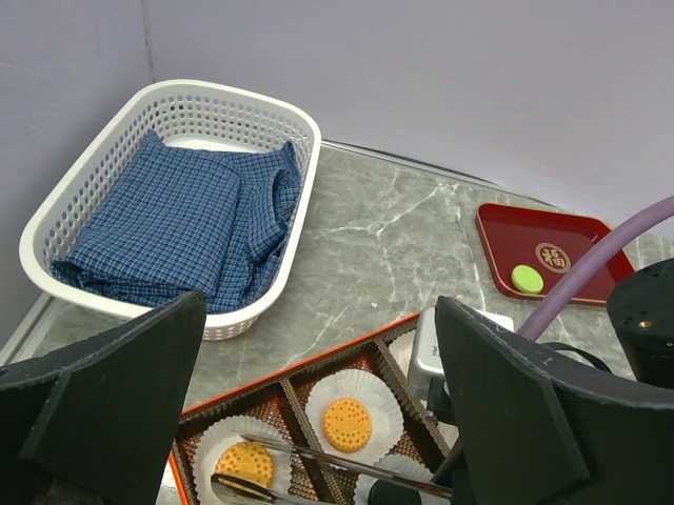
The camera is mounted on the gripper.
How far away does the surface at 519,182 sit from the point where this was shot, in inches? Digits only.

27.6

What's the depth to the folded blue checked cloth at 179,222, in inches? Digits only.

17.7

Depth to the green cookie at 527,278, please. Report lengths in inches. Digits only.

22.2

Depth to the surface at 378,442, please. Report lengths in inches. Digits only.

15.2

